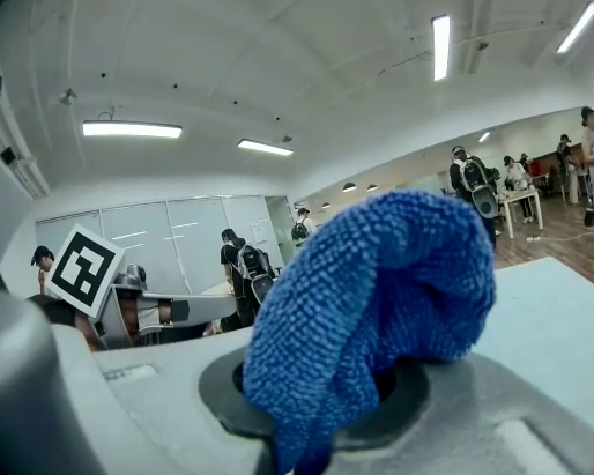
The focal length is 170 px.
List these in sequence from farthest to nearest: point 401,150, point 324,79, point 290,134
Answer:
1. point 290,134
2. point 401,150
3. point 324,79

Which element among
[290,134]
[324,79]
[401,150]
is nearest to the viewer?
[324,79]

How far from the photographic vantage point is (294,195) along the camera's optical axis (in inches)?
196.85

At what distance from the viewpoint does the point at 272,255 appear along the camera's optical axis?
4.050 metres

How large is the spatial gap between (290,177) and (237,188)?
177.1cm

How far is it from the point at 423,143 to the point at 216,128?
4.136 meters

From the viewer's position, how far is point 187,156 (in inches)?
116.51

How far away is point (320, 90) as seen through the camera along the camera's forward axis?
2649 mm

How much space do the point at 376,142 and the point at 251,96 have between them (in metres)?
2.721

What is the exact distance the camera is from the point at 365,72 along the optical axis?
2.244 metres

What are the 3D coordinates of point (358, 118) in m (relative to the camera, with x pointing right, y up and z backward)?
(1.369, 2.760, -3.351)

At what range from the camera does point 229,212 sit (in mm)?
3497

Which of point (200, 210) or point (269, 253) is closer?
point (200, 210)

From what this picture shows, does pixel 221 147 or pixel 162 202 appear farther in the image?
pixel 221 147

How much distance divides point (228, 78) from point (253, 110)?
881 millimetres

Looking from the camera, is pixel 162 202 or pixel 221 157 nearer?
pixel 162 202

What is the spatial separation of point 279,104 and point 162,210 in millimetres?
2808

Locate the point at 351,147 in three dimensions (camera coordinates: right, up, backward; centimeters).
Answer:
(126.2, 213.9, -367.2)

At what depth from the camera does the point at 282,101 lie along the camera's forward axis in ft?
9.058

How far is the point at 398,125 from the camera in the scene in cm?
291.5

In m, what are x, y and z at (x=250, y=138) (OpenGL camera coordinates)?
(-1.086, 2.193, -3.532)

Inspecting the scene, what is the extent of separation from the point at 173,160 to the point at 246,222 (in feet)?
6.214

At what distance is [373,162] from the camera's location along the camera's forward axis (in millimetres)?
3447
